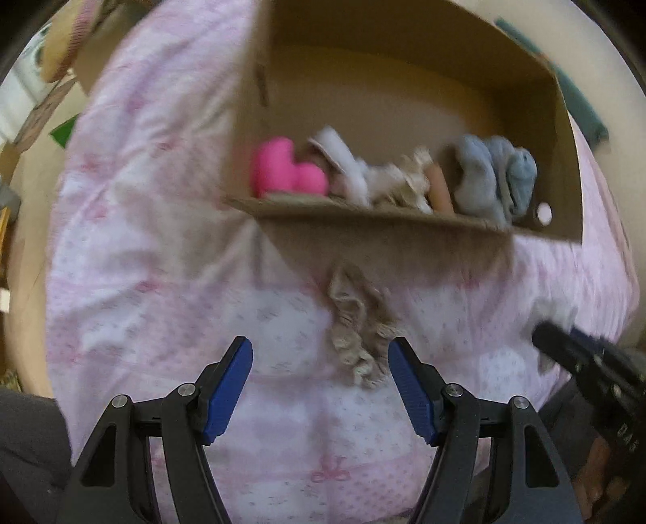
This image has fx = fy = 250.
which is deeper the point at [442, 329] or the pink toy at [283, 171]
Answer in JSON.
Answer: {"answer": "point at [442, 329]"}
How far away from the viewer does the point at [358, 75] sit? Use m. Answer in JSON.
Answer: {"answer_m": 0.174}
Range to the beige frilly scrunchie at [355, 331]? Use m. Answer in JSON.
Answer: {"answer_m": 0.158}
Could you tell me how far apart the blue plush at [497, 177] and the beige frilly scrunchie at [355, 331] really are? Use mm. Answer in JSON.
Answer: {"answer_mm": 183}
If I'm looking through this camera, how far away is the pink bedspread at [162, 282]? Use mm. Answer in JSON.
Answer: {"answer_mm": 147}
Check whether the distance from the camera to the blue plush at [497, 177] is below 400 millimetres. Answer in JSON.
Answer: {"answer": true}
